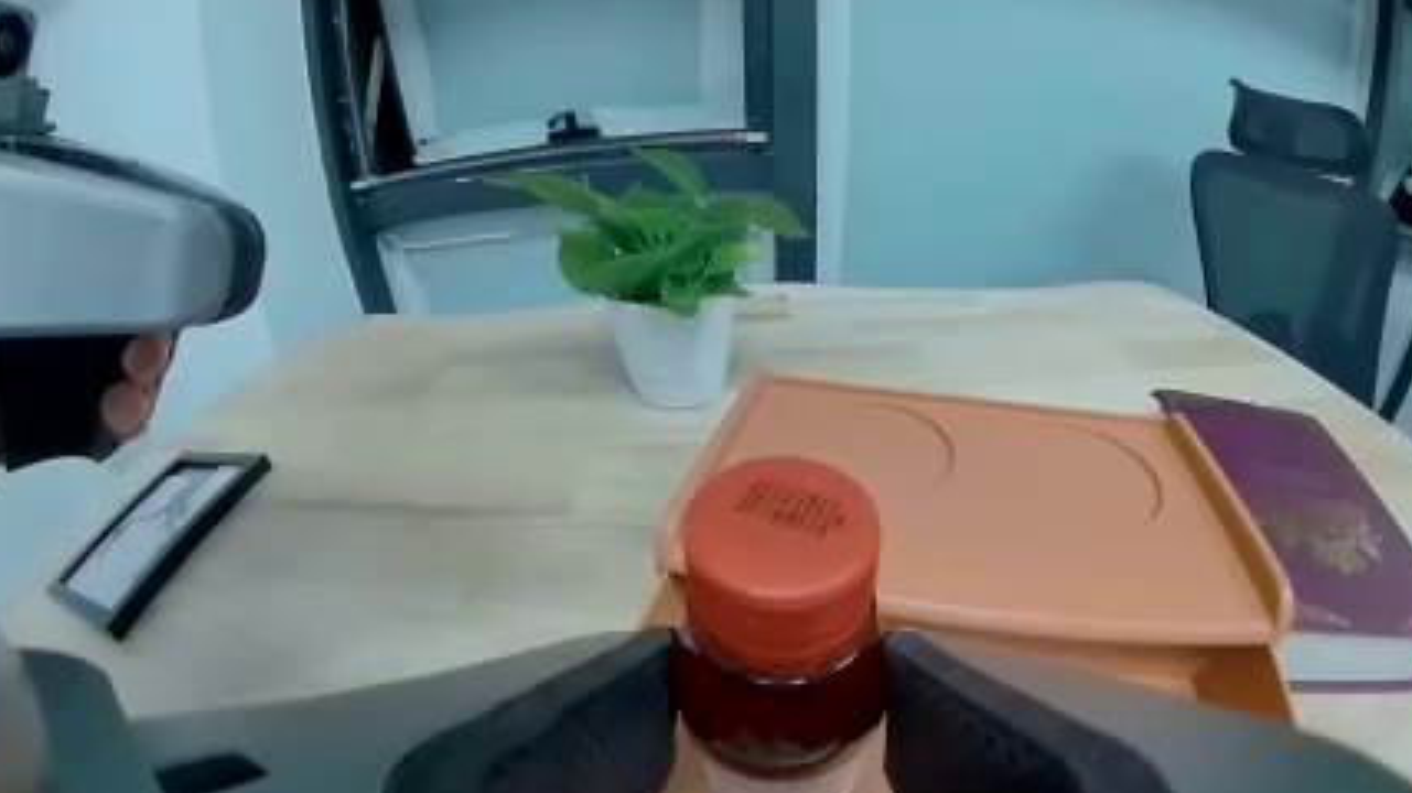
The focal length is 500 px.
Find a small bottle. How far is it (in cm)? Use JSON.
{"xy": [778, 665], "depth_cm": 8.5}
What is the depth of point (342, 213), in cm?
79.2
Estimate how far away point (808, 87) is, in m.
0.764
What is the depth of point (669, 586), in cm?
18.2
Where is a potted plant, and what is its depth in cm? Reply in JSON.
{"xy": [659, 256], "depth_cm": 31.4}
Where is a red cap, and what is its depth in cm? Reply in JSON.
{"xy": [785, 536], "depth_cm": 8.6}
